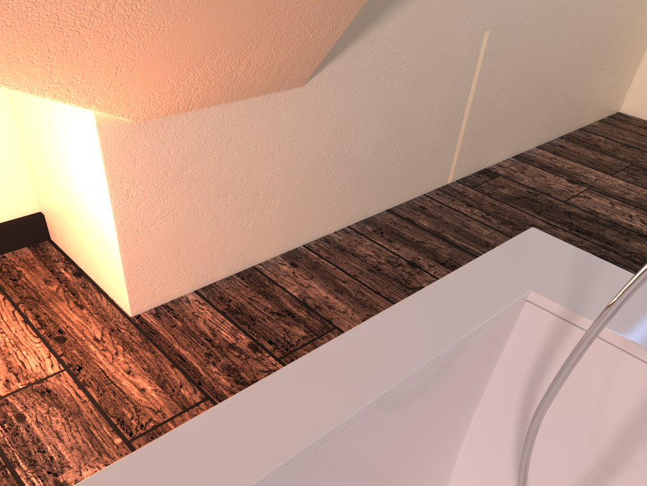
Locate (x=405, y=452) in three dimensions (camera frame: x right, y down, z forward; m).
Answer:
(0.10, 0.25, 0.71)

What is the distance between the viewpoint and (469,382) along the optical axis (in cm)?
75

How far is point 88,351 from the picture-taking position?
60.1 inches

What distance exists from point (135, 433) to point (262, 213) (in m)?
0.73

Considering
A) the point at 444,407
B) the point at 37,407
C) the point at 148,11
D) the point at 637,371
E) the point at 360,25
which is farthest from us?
the point at 360,25

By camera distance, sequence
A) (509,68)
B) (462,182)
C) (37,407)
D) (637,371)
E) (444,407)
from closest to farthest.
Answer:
(637,371) → (444,407) → (37,407) → (509,68) → (462,182)

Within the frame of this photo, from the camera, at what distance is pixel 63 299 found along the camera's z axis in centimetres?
169

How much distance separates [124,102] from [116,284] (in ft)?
1.88

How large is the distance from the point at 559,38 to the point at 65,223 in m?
2.05

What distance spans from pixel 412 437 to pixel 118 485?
36 cm

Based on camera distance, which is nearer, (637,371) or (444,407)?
(637,371)

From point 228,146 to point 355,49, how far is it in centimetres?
48

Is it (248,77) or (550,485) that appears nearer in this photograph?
(550,485)

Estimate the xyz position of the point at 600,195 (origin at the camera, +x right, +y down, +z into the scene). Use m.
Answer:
(1.16, -0.20, 2.49)

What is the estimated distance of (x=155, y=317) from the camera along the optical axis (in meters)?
1.65

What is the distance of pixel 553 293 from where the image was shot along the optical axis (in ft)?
2.38

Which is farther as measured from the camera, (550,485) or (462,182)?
(462,182)

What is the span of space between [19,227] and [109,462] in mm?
914

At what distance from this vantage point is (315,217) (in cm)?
198

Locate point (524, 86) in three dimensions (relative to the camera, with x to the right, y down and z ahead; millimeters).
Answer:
(836, -650, 2502)

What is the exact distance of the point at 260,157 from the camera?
1.67 meters

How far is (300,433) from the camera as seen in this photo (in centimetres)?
53

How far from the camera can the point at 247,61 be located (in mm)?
1355
